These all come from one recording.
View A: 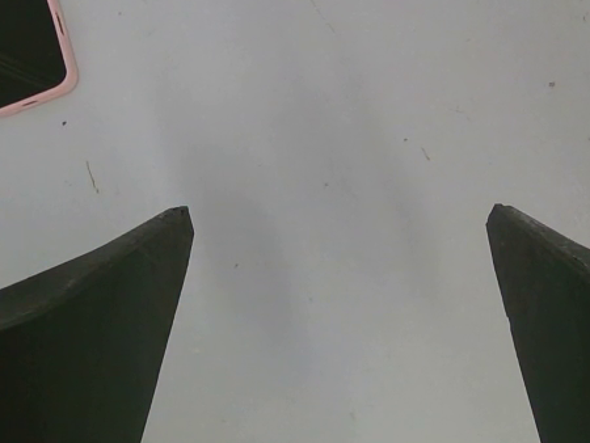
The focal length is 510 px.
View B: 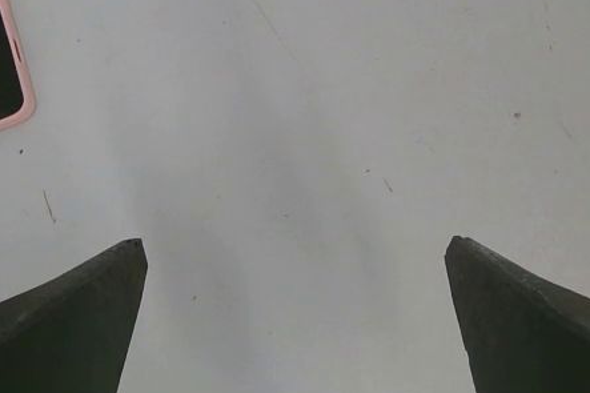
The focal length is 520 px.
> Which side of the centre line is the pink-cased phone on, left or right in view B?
left
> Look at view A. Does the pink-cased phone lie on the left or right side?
left
